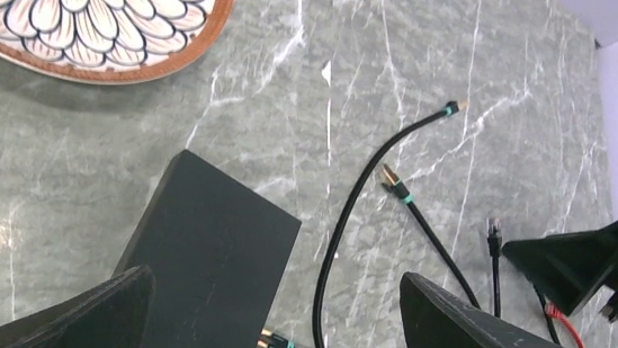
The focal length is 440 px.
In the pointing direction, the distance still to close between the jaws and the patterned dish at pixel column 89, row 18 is 19 centimetres.
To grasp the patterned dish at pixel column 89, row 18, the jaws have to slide left.
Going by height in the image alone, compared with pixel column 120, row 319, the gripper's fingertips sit higher.
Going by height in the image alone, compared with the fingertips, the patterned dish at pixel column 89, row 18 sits higher.
